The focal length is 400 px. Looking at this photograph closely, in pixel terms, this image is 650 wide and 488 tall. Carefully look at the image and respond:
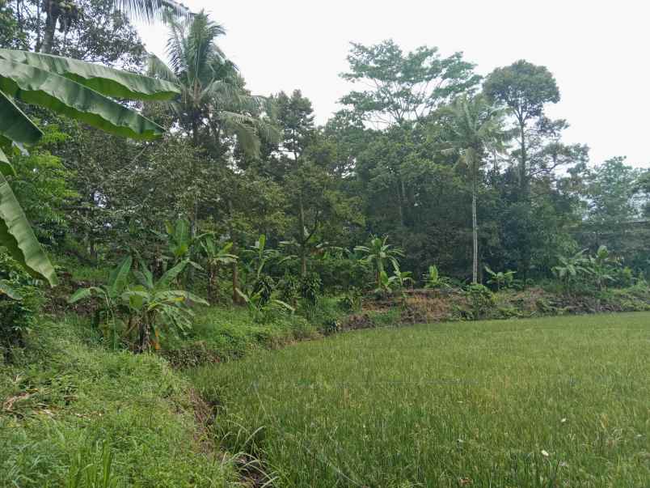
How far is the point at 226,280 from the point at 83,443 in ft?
31.3

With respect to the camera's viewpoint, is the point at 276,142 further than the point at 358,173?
No

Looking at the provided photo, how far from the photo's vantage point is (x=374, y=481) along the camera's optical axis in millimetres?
2408

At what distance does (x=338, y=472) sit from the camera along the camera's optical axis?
2.51 m

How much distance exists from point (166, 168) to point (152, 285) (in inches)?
115

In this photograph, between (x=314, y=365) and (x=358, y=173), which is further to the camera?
(x=358, y=173)

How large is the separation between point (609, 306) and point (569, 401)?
15815 millimetres

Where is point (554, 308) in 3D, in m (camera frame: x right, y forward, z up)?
(8.96, 15.48, -2.53)

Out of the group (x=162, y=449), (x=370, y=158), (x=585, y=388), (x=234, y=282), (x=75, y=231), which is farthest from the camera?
(x=370, y=158)

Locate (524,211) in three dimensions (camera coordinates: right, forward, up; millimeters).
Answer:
(9682, 19234, 1571)

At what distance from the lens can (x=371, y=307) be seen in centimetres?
1343

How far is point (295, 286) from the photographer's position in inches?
444

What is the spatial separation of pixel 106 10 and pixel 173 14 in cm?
209

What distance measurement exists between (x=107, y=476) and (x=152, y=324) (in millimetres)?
4238

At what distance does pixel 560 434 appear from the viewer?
9.46 feet

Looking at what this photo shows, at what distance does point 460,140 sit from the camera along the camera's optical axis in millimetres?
17438

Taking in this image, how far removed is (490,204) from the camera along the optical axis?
19422mm

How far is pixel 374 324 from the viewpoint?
12250mm

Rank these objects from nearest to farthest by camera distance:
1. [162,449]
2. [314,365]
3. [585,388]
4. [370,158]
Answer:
[162,449]
[585,388]
[314,365]
[370,158]

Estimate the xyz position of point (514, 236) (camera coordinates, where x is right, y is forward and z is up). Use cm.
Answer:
(929, 1939, 36)

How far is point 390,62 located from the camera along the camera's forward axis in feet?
70.1

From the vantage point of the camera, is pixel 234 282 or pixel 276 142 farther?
pixel 276 142

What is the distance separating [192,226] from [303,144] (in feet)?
24.3
